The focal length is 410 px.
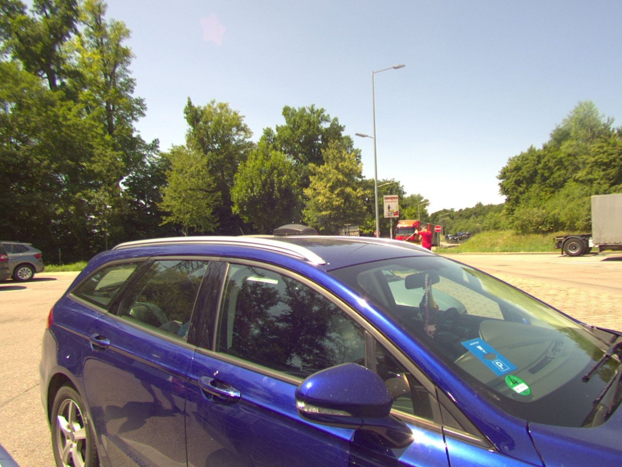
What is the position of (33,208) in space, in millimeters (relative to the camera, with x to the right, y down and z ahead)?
(-16615, -1426, 24884)

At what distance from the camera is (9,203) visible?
78.1 ft

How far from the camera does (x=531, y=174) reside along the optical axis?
4564cm

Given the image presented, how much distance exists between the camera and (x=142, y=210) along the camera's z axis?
41.3m

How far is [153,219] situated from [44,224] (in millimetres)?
12756

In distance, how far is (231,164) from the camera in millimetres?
50171

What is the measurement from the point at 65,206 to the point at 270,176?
599 inches

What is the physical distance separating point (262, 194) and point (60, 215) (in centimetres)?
1456

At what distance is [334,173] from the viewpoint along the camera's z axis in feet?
77.3

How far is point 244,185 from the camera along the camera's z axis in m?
34.2

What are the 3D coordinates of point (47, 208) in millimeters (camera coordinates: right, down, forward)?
(-15580, -1393, 24574)

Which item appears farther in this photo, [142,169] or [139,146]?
[139,146]

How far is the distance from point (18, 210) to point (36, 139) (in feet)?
14.7

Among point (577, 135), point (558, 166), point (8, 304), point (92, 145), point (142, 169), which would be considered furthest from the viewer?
point (558, 166)

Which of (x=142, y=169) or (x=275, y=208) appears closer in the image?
(x=275, y=208)

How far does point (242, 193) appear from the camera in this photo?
114 ft

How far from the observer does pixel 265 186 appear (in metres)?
34.7

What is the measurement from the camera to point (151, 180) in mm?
38704

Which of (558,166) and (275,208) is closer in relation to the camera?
(275,208)

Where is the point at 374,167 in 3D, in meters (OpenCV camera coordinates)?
(4.17, -4.19, 27.13)

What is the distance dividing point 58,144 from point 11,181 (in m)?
5.07

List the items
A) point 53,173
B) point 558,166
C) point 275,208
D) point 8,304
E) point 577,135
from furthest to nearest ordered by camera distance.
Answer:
point 558,166 → point 577,135 → point 275,208 → point 53,173 → point 8,304

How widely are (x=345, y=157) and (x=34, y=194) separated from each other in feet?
66.8
